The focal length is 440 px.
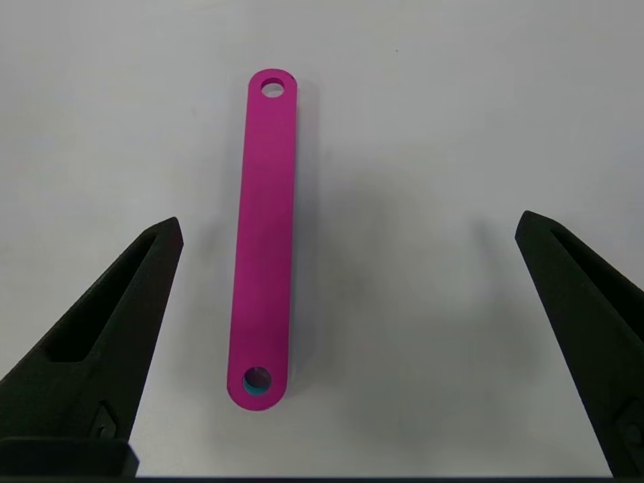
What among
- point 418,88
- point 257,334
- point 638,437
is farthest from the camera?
point 418,88

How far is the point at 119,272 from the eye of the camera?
10.2cm

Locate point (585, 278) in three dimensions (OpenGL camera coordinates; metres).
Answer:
(0.059, -0.008, -0.098)

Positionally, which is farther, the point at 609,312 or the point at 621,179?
the point at 621,179

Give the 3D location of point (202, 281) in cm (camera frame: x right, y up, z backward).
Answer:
(-4.5, -1.5, -16.4)

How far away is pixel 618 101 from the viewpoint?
7.69 inches

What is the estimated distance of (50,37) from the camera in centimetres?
19.7

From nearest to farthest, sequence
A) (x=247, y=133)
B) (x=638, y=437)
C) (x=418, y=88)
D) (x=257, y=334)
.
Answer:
(x=638, y=437) → (x=257, y=334) → (x=247, y=133) → (x=418, y=88)

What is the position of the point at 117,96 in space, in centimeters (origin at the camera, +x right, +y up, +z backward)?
(-8.9, 6.3, -18.8)

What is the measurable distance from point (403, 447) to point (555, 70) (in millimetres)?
175

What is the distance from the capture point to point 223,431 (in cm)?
14.8

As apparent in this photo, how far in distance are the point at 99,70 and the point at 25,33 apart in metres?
0.042

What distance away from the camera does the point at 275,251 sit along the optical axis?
0.155 m

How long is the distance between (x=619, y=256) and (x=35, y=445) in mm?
195

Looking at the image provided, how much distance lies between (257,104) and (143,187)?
0.057 meters

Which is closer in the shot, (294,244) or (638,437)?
(638,437)

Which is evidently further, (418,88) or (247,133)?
(418,88)

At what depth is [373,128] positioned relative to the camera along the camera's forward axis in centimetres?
18.7

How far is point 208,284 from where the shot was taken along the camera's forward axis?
0.537 ft

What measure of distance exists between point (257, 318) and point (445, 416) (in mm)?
74

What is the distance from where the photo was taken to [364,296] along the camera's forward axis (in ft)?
0.538

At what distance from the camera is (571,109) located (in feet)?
0.634

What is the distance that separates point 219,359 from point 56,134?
11.8 centimetres
